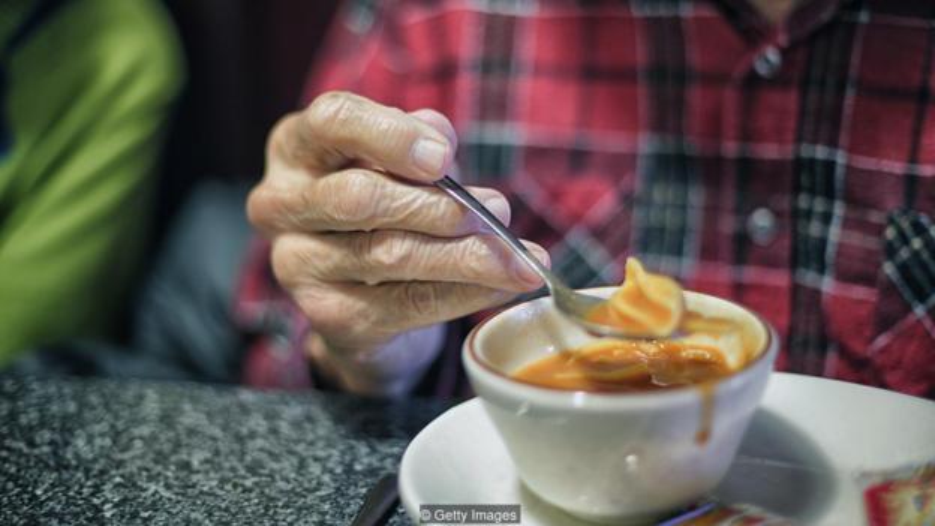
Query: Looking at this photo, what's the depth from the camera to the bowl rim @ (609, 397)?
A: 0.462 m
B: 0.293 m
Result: A
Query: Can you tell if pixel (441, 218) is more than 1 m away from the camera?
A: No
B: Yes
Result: A
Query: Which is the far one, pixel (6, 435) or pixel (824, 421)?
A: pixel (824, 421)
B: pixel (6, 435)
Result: B
